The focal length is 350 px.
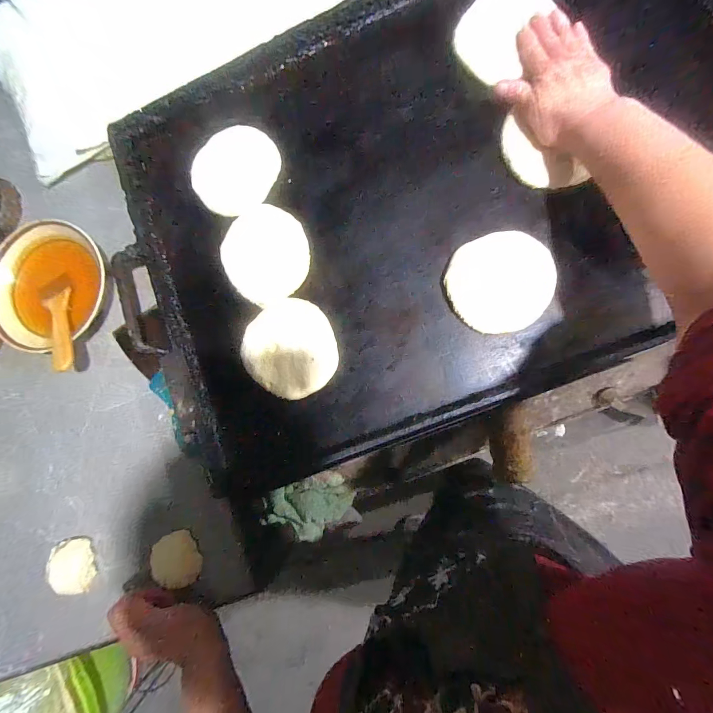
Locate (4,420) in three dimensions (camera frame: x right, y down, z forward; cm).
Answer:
(-49.0, 8.7, 48.0)

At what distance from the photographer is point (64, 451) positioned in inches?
18.14

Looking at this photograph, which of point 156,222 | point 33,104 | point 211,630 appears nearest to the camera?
point 211,630

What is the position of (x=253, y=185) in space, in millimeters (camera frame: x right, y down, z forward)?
(-140, -227, 459)

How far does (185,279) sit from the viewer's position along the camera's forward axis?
0.45m

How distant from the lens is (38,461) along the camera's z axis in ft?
1.53

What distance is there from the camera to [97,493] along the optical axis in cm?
45.6

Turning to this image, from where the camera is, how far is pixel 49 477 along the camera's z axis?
464 mm

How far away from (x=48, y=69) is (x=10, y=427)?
0.52 metres

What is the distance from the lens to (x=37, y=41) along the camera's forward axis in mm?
495

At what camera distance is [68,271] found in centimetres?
45.6

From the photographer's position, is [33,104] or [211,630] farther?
[33,104]

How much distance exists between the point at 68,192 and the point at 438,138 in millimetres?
555

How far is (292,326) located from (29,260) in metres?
0.36

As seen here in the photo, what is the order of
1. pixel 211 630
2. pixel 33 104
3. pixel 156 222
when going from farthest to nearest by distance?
pixel 33 104, pixel 156 222, pixel 211 630

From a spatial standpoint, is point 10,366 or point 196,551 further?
point 10,366

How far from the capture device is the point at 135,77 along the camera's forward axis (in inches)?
23.16

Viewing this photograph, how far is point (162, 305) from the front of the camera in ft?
1.39

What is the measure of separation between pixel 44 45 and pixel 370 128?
0.49m

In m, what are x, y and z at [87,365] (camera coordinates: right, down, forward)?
(-0.366, 0.011, 0.468)

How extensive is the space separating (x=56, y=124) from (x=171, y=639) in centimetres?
71.9

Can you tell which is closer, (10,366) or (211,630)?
(211,630)

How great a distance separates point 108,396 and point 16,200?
31.4 centimetres
